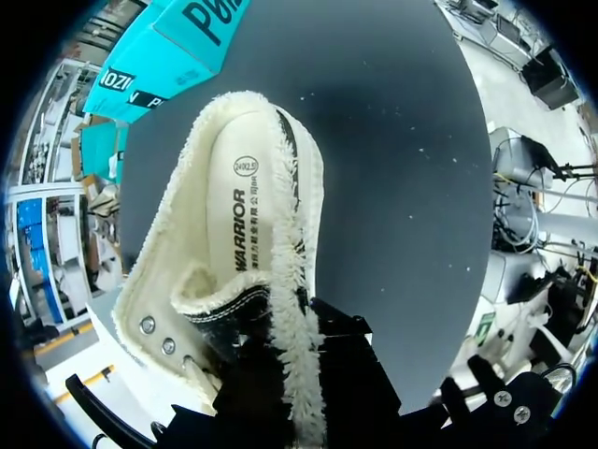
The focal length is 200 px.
Operator: In this image, is the point at column 448, row 195 over 3.9 inches away from the camera? Yes or no?
Robot: Yes
Operator: Check whether the distance from the camera to the point at column 220, row 121 exceeds 2.9 inches. Yes or no?
Robot: Yes
Operator: Check: the point at column 420, row 199 nearer than 5 inches to camera? Yes or no?
Robot: No
Operator: Range to the point at column 385, row 348?
Robot: It's roughly 7.9 inches from the lens.
Operator: Would you say the point at column 388, row 307 lies more than 3.1 inches from where the camera is? Yes or no?
Robot: Yes
Operator: Report the depth value at the point at column 197, row 102.
Robot: It's roughly 8.9 inches from the lens.
Operator: In this picture, how far from the camera is the point at column 348, row 272?
Robot: Its depth is about 8.0 inches.
